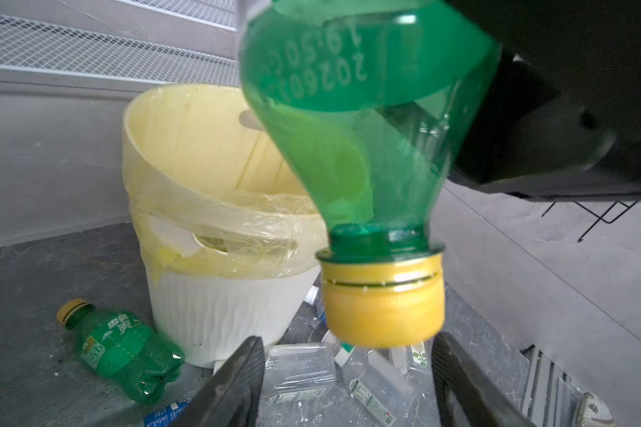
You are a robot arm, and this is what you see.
Which way, left or right, should the green bottle at <119, 346> be pushed, as seen from the camera, to bring it to the middle of the picture?
[a] left
[b] right
[b]
Within the frame, could more equal-width items be lined up side by side to the left of the green bottle at <119, 346> than to its right?
[a] no
[b] yes
[a]
